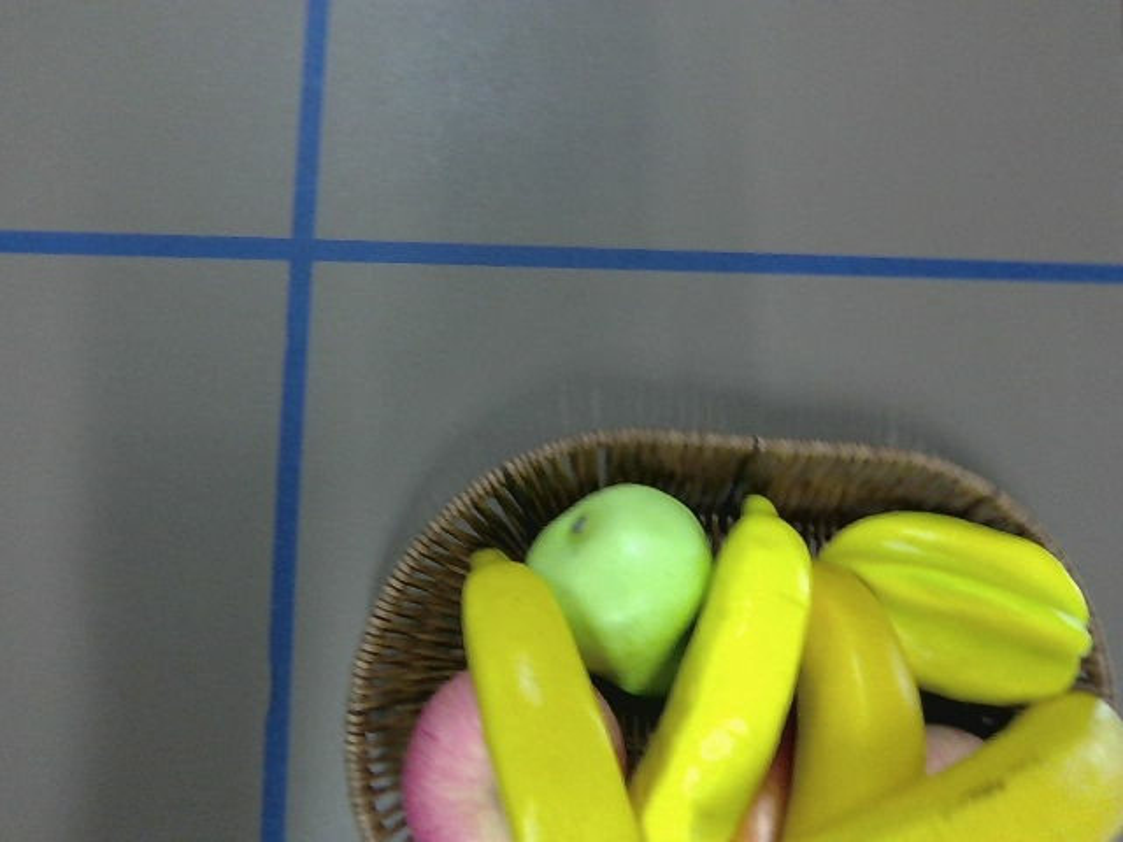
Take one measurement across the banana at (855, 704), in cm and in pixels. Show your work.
Real span: about 3.7 cm
Opposite edges: (797, 699), (921, 710)
Span in the image = sqrt((921 - 797)^2 + (710 - 699)^2) = 124 px
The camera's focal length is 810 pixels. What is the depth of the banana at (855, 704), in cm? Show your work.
Depth = focal length * real span / span in the image = 810 * 3.7 / 124 = 24.2 cm
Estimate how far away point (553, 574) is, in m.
0.270
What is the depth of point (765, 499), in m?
0.304
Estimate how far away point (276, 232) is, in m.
0.356
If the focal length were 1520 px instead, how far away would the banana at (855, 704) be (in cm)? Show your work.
Depth = focal length * real span / span in the image = 1520 * 3.7 / 124 = 45.4 cm
